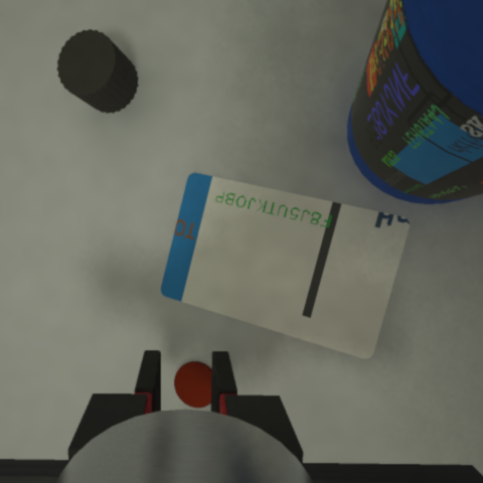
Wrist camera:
<question>gripper to the card: go left or go right?</question>
<answer>Right.</answer>
<question>Tell me how to nudge the arm so it's aiming right at the cap at (97,71).</question>
<answer>Left 3.5 cm / up 11.3 cm.</answer>
<question>Which way, and how far, should the hand shift sideways to be centered on the coin at (194,383)?</question>
<answer>Right 0.3 cm.</answer>
<question>For the point at (219,329), what's the left/right correction for the gripper?</question>
<answer>Right 1.4 cm.</answer>
<question>In the end effector's frame, where vertically is the card compared with the gripper's line of pointing?</question>
<answer>Up 4.0 cm.</answer>
<question>Right or left: which way to slide the gripper toward the point at (233,334)?</question>
<answer>Right.</answer>
<question>how far is the point at (166,387) away from the gripper tips</question>
<answer>3.2 cm.</answer>
<question>In the robot's wrist image, does the tool tip move up or down to aim at the coin at (194,383)?</question>
<answer>Down.</answer>
